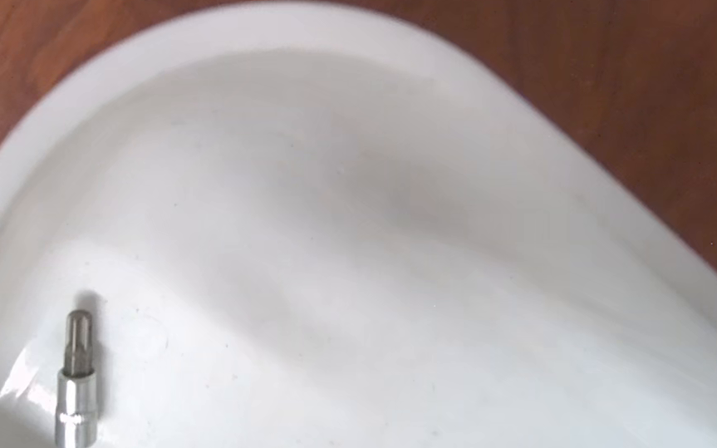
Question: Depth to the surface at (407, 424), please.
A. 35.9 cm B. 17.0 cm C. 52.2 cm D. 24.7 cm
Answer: B

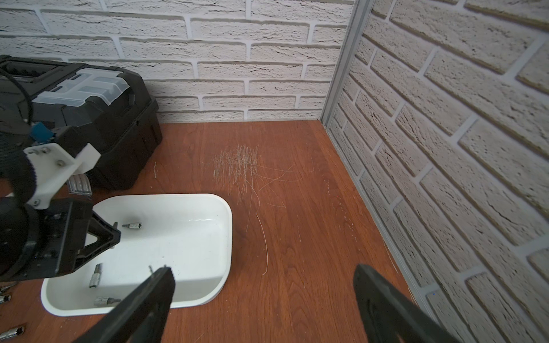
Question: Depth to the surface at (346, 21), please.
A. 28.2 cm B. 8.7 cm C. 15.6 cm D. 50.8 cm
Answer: D

